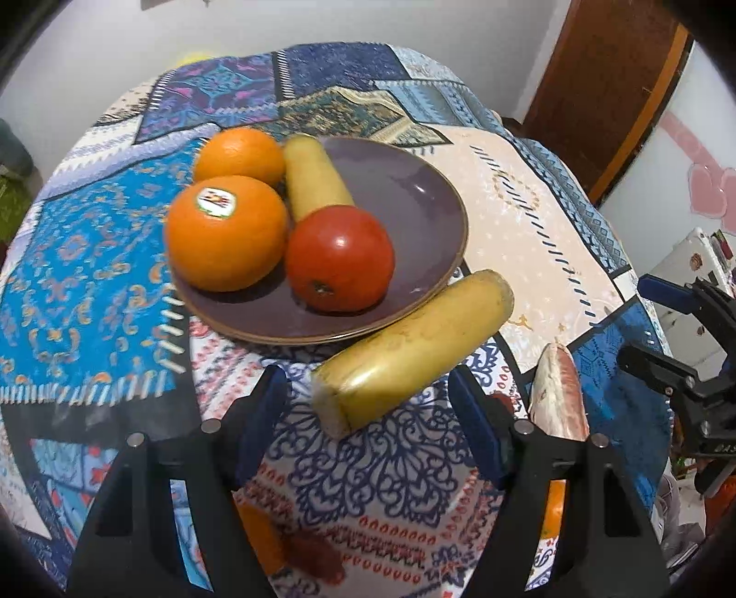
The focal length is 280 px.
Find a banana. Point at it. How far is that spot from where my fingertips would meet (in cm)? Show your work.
Where the fingertips would meet: at (368, 370), depth ~ 13.1 cm
Banana: at (359, 385), depth ~ 10.6 cm
Ahead = object depth - fingertip depth = 10.6 - 13.1 = -2.5 cm
Right of the fingertips ~ -0.4 cm
Down from the fingertips ~ 0.0 cm
Total distance = sqrt(ahead**2 + right**2 + down**2) = sqrt((-2.5)**2 + (-0.4)**2 + 0.0**2) = 2.5 cm
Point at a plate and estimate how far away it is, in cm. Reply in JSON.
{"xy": [420, 210], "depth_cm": 17.9}
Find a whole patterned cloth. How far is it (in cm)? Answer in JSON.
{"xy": [384, 491], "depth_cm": 10.6}
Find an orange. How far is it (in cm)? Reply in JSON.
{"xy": [226, 229], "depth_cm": 10.5}
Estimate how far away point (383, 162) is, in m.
0.21
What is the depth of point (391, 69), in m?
0.36
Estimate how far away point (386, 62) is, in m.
0.36
